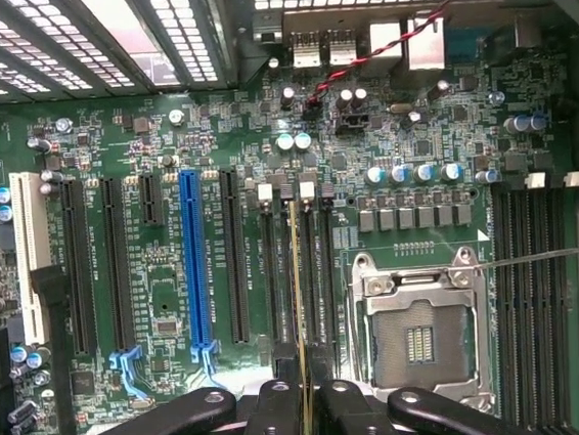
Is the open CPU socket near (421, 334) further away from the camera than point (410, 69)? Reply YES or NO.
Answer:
YES
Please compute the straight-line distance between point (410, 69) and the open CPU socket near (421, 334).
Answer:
0.135 m
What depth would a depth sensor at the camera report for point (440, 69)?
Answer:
0.189 m
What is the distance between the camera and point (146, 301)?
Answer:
0.211 m
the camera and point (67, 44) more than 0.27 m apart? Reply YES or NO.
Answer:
NO
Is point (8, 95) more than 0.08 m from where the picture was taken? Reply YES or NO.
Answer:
YES
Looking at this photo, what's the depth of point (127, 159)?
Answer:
0.210 m
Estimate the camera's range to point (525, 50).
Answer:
0.200 m
